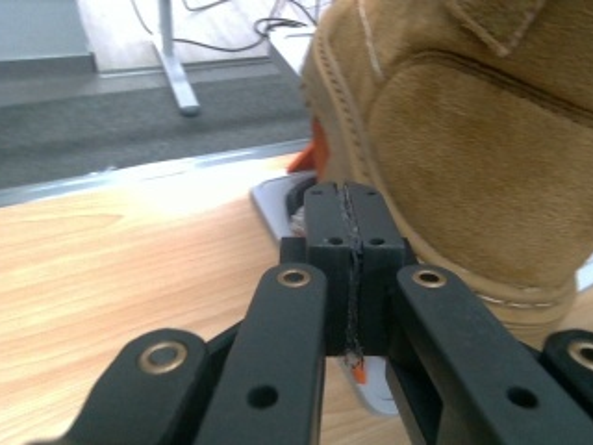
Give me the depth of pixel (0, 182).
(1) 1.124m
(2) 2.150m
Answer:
1
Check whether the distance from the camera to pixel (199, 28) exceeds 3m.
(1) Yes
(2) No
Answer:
2
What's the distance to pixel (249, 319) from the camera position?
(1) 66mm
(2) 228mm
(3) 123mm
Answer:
1
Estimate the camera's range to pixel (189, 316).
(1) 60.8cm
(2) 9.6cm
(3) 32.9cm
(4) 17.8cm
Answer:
3
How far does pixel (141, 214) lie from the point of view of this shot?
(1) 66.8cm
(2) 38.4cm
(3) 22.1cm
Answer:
2
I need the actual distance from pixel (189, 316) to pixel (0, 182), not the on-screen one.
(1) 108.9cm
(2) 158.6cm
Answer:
1
